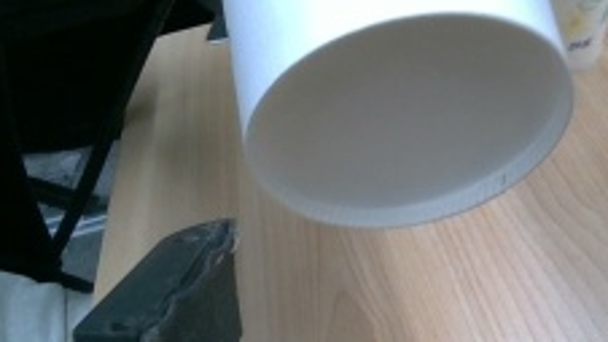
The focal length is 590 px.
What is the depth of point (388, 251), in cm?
29.1
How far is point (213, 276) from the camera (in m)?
0.086
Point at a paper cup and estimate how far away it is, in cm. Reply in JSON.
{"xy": [407, 92], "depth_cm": 9.5}
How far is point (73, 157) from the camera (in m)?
1.410
